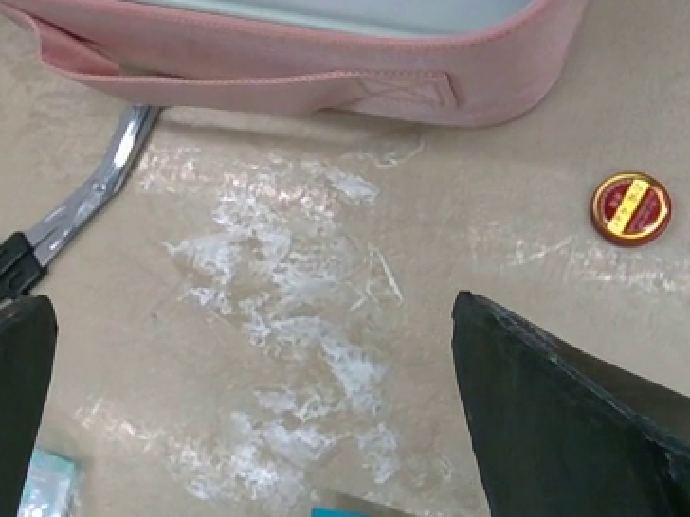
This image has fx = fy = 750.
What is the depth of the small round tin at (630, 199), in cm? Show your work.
Real size ≈ 2.5 cm
Edge pixels: (630, 173), (630, 245)
Apparent size = 245 - 173 = 72 px
Distance = focal length · real size / apparent size = 750 · 2.5 / 72 = 26.0 cm
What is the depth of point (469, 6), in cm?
28.7
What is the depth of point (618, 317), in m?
0.26
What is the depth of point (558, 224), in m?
0.27
